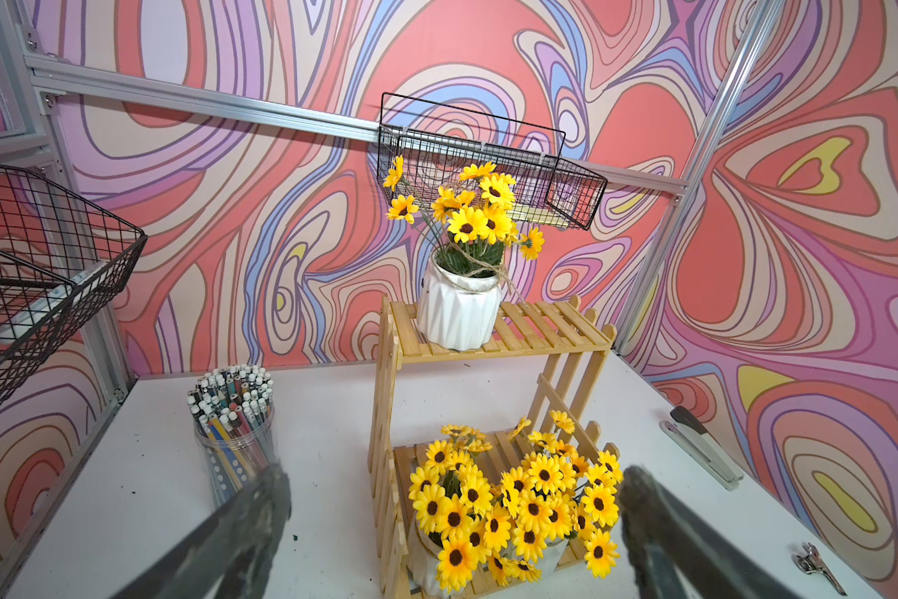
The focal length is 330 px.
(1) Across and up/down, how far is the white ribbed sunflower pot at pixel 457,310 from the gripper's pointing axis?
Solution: Right by 1.0 cm, then down by 8.0 cm
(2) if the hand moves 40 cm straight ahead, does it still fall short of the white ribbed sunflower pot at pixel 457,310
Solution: No
